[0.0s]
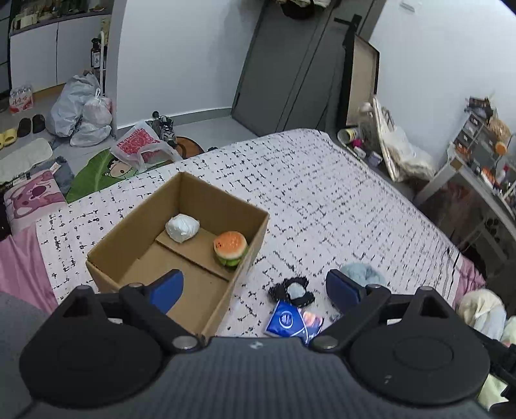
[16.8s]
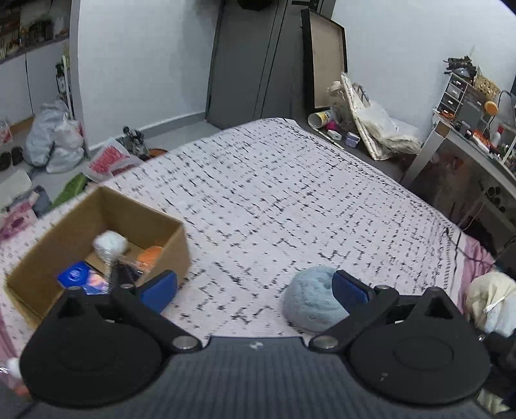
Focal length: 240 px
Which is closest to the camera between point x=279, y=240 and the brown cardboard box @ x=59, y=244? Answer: The brown cardboard box @ x=59, y=244
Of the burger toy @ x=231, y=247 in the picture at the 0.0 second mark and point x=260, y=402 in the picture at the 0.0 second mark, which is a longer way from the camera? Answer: The burger toy @ x=231, y=247 in the picture at the 0.0 second mark
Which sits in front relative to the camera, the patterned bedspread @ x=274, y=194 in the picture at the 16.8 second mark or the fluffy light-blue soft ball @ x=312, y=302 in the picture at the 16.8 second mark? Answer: The fluffy light-blue soft ball
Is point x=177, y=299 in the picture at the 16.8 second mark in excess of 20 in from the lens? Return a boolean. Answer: False
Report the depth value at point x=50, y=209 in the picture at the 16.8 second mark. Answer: 33.0 in
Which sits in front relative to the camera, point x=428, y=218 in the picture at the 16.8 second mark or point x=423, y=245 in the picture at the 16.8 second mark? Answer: Point x=423, y=245 in the picture at the 16.8 second mark
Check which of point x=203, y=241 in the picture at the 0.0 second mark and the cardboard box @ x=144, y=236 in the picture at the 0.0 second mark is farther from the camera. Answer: Point x=203, y=241 in the picture at the 0.0 second mark
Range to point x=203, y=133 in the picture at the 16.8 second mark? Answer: 60.8 in
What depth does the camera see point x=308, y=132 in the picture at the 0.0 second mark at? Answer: 30.4 in
